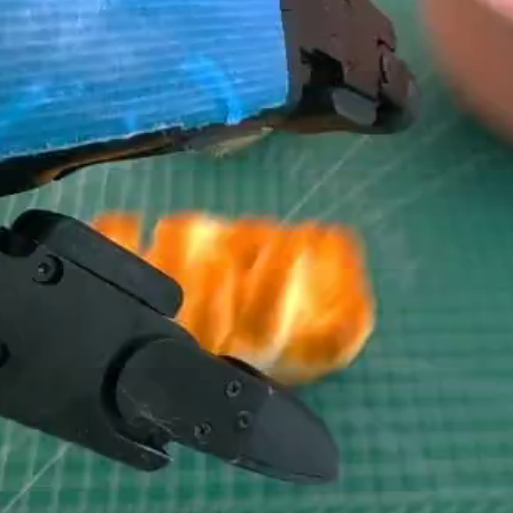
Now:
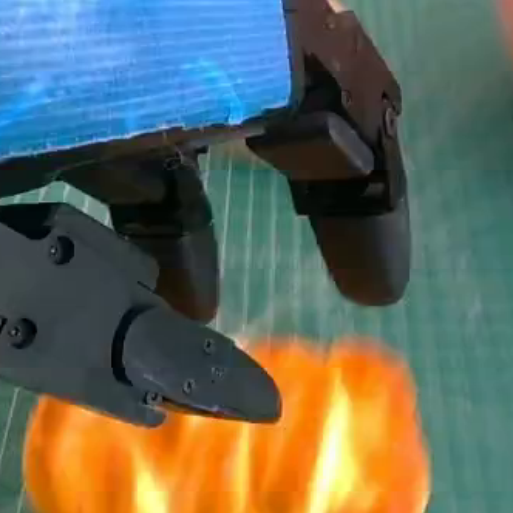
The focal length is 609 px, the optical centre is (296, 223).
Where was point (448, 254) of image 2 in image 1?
[388, 229]
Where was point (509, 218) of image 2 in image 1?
[439, 200]
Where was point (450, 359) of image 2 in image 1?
[391, 316]
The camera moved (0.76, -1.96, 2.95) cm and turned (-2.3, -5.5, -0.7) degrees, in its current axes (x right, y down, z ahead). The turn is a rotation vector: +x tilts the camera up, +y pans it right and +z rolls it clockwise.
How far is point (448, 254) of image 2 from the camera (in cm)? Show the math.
Same point in image 1: (388, 229)
Lens distortion: small
With the camera's turn undone = (388, 229) rotated by (2.3, 5.5, 0.7) degrees = (449, 206)
Shift in y = 206 − 254 = -48 px
Pixels from centre = 206 − 223 = -17 px
Depth = (focal length × move down − pixels from centre × move ahead) ÷ shift = (609 × (-1.96) − (-17) × 2.95) ÷ (-48) = (-1193.64 − (-50.15)) ÷ (-48) = -1143.49 ÷ (-48) = 23.8 cm
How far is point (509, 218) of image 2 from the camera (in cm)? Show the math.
Same point in image 1: (439, 200)
Lens distortion: small
With the camera's turn undone = (439, 200) rotated by (2.3, 5.5, 0.7) degrees = (503, 177)
Shift in y = 177 − 218 = -41 px
Pixels from centre = 177 − 223 = -46 px
Depth = (focal length × move down − pixels from centre × move ahead) ÷ shift = (609 × (-1.96) − (-46) × 2.95) ÷ (-41) = (-1193.64 − (-135.7)) ÷ (-41) = -1057.94 ÷ (-41) = 25.8 cm
